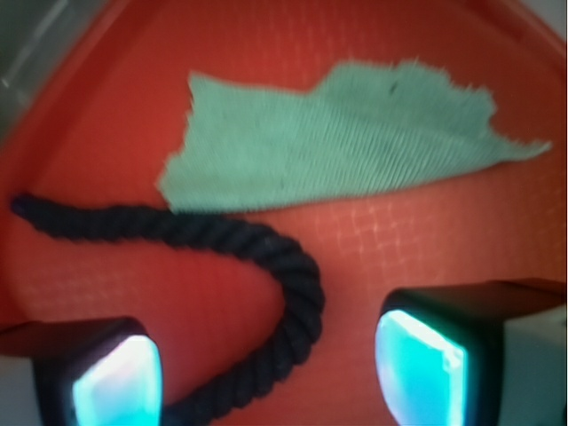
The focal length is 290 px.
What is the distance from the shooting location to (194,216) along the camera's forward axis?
0.389ft

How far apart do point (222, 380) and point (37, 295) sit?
10.1 cm

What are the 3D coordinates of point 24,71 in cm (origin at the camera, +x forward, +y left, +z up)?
(16.5, 15.3, 9.1)

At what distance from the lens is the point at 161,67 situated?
14.1 centimetres

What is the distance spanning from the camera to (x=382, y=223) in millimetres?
125

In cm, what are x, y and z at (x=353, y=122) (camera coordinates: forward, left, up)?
(11.9, -3.4, 3.9)

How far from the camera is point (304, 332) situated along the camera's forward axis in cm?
11.0

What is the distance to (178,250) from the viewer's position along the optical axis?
13.1 cm

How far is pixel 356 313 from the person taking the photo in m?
0.12

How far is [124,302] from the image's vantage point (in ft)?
0.43

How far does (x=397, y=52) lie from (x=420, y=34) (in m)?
0.02

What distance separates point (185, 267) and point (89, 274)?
48mm

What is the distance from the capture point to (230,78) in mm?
137

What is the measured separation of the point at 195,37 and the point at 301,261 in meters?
0.12

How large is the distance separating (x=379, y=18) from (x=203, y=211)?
0.405 feet

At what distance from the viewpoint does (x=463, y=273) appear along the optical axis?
121 mm

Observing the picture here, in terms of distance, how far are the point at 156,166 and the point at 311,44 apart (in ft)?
0.31

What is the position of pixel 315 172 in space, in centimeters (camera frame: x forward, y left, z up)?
(11.9, -1.9, 1.8)
